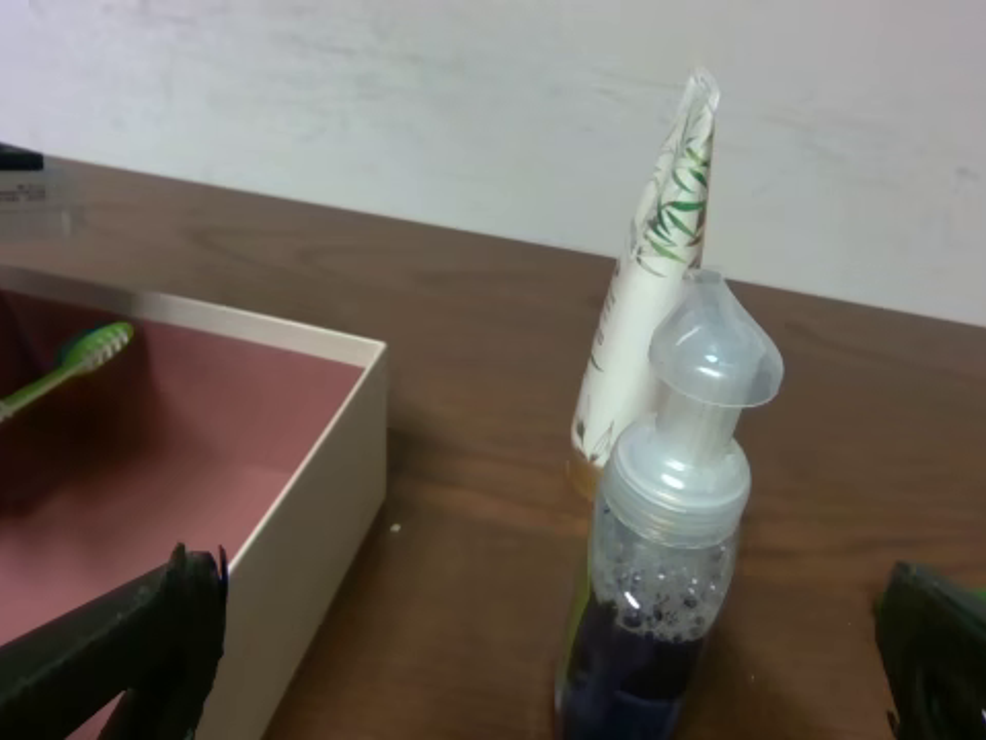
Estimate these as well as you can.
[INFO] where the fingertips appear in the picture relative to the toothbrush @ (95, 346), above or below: below
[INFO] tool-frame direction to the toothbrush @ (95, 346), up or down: down
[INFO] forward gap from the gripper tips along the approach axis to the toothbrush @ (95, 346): 19.2 cm
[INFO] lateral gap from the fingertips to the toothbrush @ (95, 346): left by 19.8 cm
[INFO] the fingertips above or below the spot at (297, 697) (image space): above
